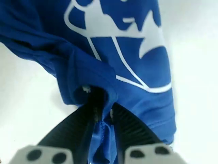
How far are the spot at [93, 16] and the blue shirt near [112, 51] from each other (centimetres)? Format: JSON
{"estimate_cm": 3.3}
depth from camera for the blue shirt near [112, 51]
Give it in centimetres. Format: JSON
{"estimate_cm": 13.8}
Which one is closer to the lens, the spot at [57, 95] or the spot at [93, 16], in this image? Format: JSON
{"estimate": "spot at [93, 16]"}
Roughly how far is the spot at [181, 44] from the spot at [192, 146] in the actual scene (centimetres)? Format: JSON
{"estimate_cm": 13.1}
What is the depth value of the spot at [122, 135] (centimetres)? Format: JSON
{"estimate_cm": 9.3}
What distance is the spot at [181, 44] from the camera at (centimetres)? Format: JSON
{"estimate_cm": 13.9}
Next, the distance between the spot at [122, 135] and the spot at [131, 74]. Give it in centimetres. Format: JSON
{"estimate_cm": 6.5}
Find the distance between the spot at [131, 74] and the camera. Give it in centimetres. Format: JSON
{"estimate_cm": 14.4}
